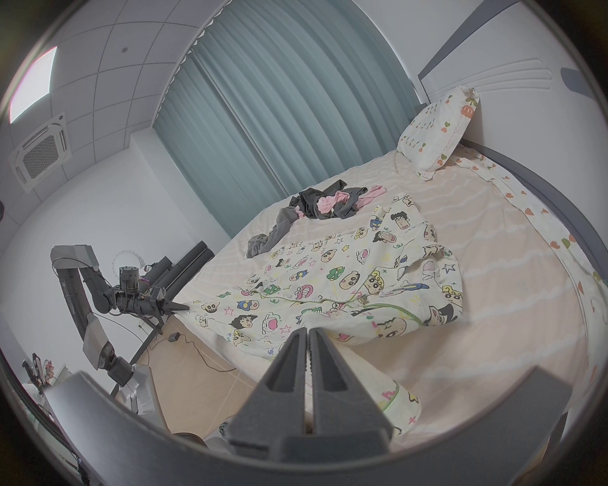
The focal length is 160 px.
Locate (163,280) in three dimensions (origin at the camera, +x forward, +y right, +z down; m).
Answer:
(1.932, -2.071, 0.536)

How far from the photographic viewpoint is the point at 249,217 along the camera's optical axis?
2.45m

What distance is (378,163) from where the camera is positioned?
38.14 inches

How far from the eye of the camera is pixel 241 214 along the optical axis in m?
2.46

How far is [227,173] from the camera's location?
2051mm

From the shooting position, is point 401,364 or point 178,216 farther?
point 178,216

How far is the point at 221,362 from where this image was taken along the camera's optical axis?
888 mm

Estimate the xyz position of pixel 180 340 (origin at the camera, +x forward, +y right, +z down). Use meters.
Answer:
(1.356, -1.336, 1.045)

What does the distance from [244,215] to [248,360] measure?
94.30 inches

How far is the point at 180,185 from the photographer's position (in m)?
2.30

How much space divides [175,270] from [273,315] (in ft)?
8.56

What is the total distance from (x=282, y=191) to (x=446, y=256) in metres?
1.93

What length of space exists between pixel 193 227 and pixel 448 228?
10.130ft

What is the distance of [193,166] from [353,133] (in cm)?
235.6

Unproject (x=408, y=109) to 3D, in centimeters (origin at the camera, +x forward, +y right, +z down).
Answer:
(102.7, 91.6, -117.9)

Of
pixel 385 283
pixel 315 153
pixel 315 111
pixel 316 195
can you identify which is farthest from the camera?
pixel 315 153

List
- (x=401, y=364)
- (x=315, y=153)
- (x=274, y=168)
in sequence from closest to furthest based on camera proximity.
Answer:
(x=401, y=364), (x=315, y=153), (x=274, y=168)

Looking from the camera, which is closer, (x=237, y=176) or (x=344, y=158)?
(x=344, y=158)

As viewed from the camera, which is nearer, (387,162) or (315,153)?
(387,162)

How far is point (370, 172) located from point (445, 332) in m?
0.93

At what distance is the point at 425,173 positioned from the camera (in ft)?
1.67

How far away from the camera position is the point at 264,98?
4.345 feet

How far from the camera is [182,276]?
214.1 cm
